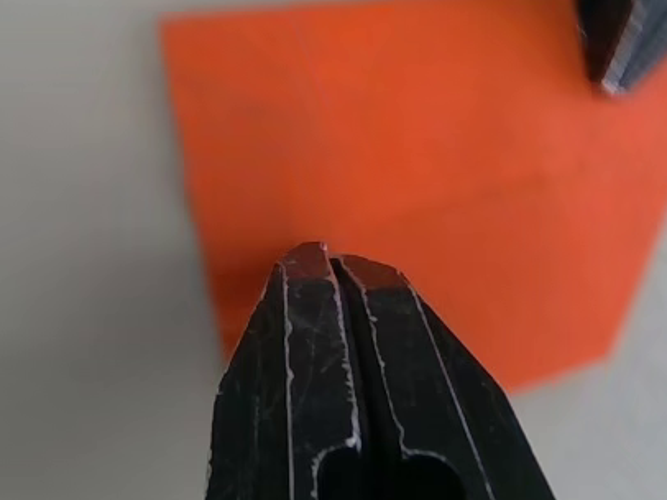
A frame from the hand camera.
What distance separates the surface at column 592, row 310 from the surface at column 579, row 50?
Roughly 0.050 m.

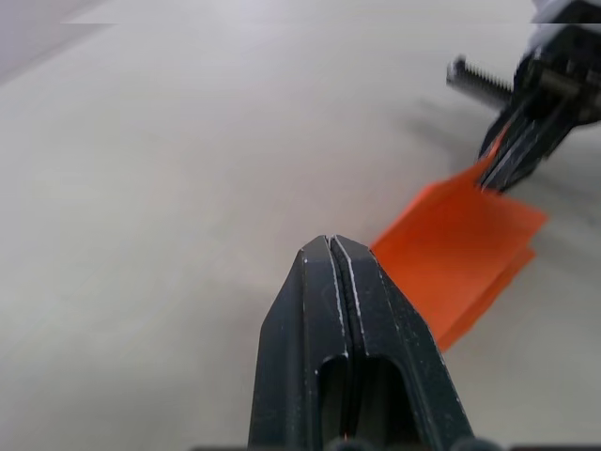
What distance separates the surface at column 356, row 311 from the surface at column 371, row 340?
Roughly 0.006 m.

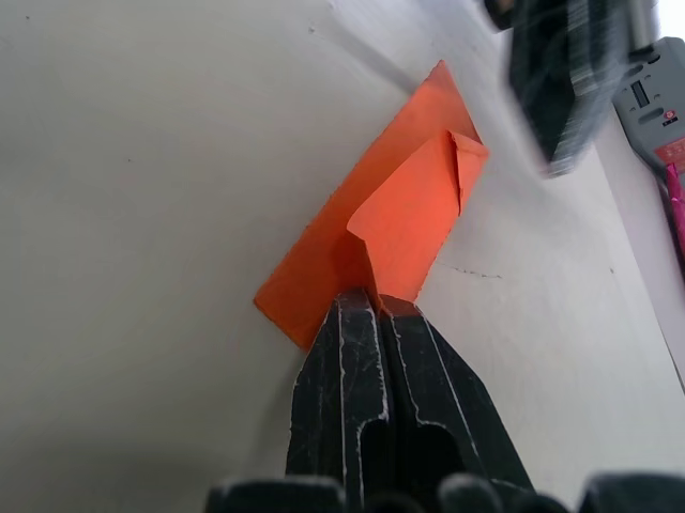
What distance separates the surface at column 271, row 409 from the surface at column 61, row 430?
Roughly 0.038 m.

